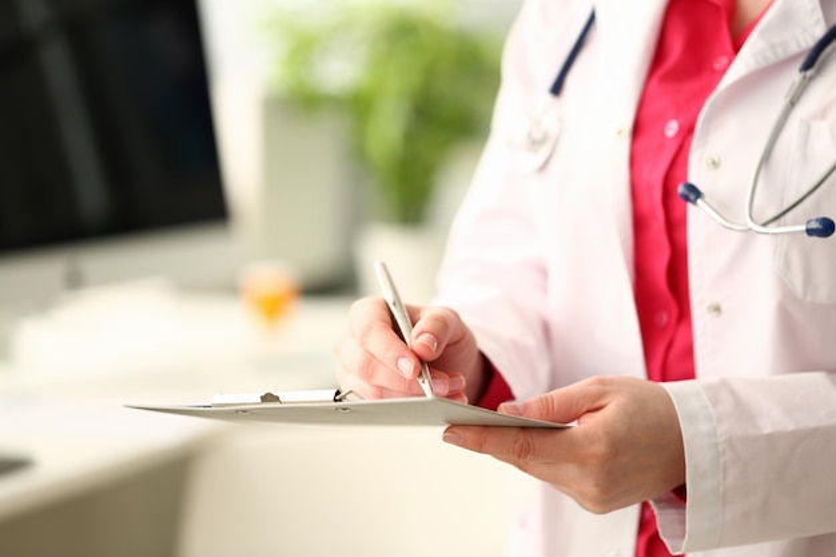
**what is distance of the clipboard clip near x=283, y=397 to the camera
Use feet.**
3.9 ft

**Estimate how far from the lens the silver pen near x=402, y=321 is. Use feet.**
4.1 ft

**What distance is there between the clipboard clip near x=283, y=397 and the clipboard near x=345, y=413? Use feet.**
0.2 ft

**Could you estimate how far the clipboard near x=345, y=413 is from the camera? Use feet.**
3.8 ft

**From the camera, how far is the surface at x=765, y=408? Use feet.**
4.1 ft

